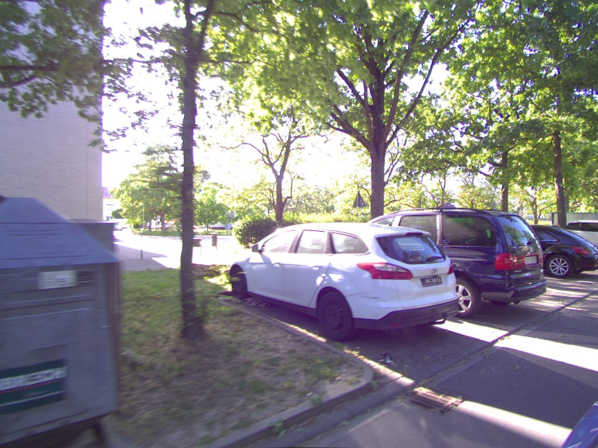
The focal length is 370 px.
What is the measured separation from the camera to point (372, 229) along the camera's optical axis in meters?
4.72

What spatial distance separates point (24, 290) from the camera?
6.77m

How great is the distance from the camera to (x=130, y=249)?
19.5 metres

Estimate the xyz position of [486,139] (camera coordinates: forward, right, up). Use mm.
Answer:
(15171, 7783, 3388)

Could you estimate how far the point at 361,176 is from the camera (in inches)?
964

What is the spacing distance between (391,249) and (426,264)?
18.8 inches

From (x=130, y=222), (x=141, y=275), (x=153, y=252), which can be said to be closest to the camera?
(x=141, y=275)

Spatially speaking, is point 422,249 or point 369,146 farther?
point 369,146

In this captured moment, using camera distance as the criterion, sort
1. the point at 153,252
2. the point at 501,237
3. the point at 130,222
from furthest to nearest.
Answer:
the point at 130,222 → the point at 153,252 → the point at 501,237

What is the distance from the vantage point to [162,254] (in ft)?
51.7

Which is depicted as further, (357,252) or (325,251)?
(325,251)

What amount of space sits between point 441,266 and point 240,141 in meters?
15.6

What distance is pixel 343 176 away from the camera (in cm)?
2565

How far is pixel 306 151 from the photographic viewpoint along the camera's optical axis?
21.7 meters

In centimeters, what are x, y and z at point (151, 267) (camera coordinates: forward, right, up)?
(1152, -452, -129)

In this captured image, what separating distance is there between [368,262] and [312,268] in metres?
0.99

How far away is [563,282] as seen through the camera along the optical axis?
366 inches

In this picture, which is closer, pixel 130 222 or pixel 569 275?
pixel 569 275

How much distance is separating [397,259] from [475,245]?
87.9 inches

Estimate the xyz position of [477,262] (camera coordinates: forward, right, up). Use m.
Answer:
(5.79, 2.82, -0.58)

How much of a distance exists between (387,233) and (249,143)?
15.7 metres

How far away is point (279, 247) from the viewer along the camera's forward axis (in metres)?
6.00

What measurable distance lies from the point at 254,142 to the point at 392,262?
18.2 meters
